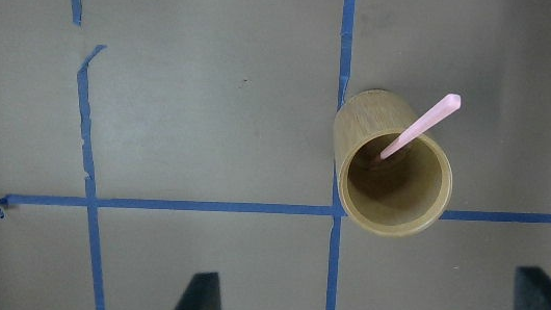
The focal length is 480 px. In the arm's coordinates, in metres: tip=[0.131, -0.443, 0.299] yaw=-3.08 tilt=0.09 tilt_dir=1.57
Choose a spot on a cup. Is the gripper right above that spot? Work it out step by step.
Cup: pixel (394, 196)
Where the gripper would land: (347, 135)
Offset right in the picture ≈ 0.039 m
Offset up in the picture ≈ -0.061 m
Picture right, in the arm's axes = (cos(yaw), sin(yaw)) = (cos(-3.08), sin(-3.08)) = (-0.998, -0.062)
Picture up, in the arm's axes = (-sin(yaw), cos(yaw)) = (0.062, -0.998)
Move = offset right × picture right + offset up × picture up = 0.039 × (-0.998, -0.062) + (-0.061) × (0.062, -0.998) = (-0.043, 0.058) m
Target = tip + move = (0.131, -0.443) + (-0.043, 0.058) = (0.088, -0.385) m
Distance to move = √((-0.043)² + 0.058²) = 0.072 m
Lined up (within 0.02 m)? 0.072 ≥ 0.02, so no
